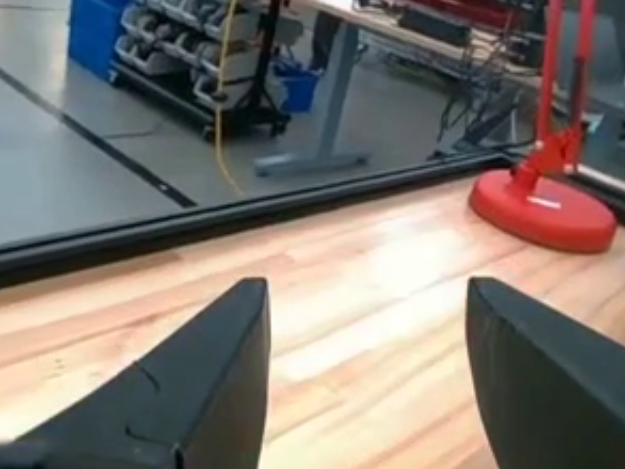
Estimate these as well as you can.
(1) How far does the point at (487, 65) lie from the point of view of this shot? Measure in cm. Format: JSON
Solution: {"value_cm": 213.1}
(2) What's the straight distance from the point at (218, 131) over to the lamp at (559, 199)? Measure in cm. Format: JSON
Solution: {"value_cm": 261.7}
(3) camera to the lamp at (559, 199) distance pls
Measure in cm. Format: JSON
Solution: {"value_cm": 71.3}
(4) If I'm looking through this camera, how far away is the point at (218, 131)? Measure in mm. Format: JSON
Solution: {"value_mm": 3197}
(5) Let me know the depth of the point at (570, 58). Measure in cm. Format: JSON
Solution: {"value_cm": 68.0}
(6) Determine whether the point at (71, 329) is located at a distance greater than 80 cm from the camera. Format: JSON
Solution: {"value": false}
